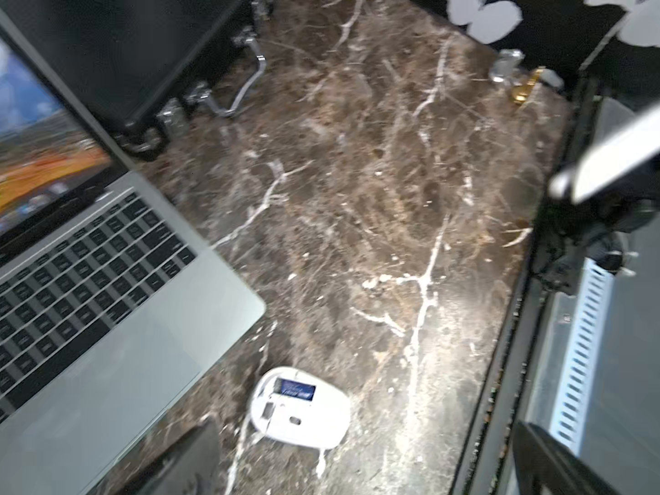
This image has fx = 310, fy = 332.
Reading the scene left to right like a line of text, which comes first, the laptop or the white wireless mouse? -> The laptop.
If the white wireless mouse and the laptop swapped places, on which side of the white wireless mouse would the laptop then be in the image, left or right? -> Right.
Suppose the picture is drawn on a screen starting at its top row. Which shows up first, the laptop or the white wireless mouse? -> The laptop.
